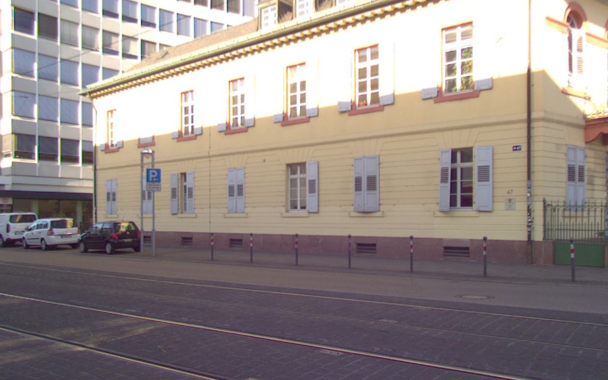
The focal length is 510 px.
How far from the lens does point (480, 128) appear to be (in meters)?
16.4

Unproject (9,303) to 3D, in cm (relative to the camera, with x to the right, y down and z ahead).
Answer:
(-494, 185, 850)

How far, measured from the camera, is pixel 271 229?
21.8 meters

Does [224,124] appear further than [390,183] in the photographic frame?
Yes

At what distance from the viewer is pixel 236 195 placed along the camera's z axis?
23330 millimetres

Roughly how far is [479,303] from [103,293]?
22.1ft

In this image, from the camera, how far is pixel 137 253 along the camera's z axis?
2315cm

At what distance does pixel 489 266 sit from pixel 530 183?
108 inches

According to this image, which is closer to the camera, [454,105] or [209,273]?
[209,273]

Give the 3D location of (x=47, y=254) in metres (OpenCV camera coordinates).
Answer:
(-12.04, 2.95, 23.89)

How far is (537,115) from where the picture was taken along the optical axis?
600 inches

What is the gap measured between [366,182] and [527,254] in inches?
238

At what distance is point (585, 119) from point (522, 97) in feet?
8.47

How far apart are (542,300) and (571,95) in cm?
953

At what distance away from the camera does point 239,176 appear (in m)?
23.2

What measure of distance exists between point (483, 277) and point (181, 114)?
18191 millimetres

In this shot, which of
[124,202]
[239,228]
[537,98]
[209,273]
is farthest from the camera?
[124,202]

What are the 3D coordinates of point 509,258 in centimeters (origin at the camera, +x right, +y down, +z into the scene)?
(634, 207, 1560)

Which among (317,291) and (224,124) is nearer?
(317,291)

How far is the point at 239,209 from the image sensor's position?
2313 cm

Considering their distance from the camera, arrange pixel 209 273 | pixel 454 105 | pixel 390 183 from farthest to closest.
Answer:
pixel 390 183, pixel 454 105, pixel 209 273

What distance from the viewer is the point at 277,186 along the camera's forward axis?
2173 centimetres

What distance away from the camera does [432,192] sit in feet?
56.8
